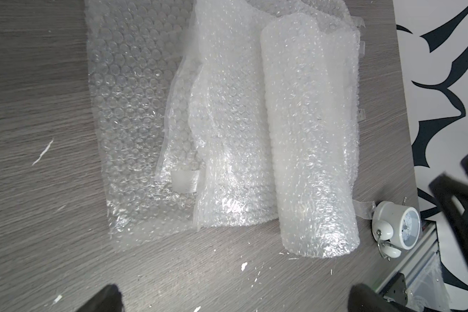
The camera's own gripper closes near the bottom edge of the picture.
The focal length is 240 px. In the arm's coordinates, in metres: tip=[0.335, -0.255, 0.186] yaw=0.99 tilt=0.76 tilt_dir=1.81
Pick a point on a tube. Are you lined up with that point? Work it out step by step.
Tube: at (307, 137)
Going straight down, the gripper lands at: (141, 230)
Gap right in the image ≈ 0.164 m
Gap up in the image ≈ 0.090 m
Image right, in the arm's axes = (cos(yaw), sin(yaw)) = (cos(0.99), sin(0.99)) = (0.549, 0.836)
Image up, in the arm's axes = (-sin(yaw), cos(yaw)) = (-0.836, 0.549)
Move = gap right · image right + gap up · image up = 0.164 · (0.549, 0.836) + 0.090 · (-0.836, 0.549) = (0.015, 0.187) m
New position = tip + move = (0.335, -0.255) + (0.015, 0.187) = (0.350, -0.068) m
Distance to move = √(0.015² + 0.187²) = 0.188 m
Lined up (within 0.02 m)? 0.188 ≥ 0.02, so no
